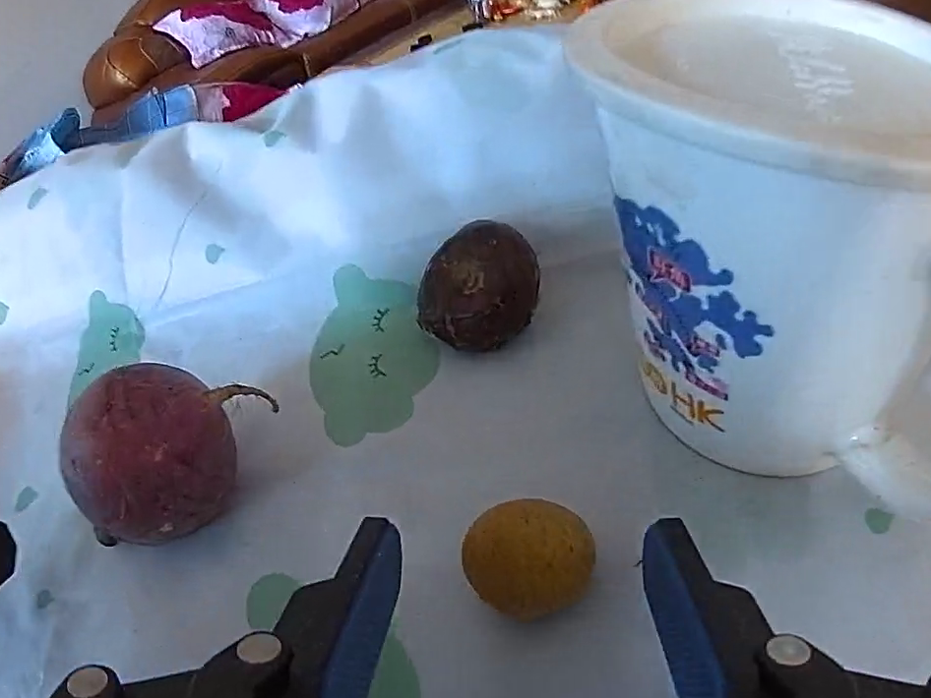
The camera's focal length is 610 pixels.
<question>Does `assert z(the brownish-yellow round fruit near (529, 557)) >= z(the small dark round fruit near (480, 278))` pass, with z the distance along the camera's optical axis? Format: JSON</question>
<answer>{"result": "no"}</answer>
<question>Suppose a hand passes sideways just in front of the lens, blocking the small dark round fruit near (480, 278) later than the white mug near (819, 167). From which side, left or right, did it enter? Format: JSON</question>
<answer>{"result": "right"}</answer>
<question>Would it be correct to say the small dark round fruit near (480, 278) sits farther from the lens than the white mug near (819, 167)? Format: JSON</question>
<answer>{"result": "yes"}</answer>
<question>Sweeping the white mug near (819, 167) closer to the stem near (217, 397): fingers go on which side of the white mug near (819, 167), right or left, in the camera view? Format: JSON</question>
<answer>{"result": "right"}</answer>
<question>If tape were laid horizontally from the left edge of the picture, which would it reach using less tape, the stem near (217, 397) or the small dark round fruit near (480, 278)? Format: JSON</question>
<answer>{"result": "the stem"}</answer>
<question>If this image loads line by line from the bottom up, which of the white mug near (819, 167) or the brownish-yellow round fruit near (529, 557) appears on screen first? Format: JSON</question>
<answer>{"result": "the brownish-yellow round fruit"}</answer>
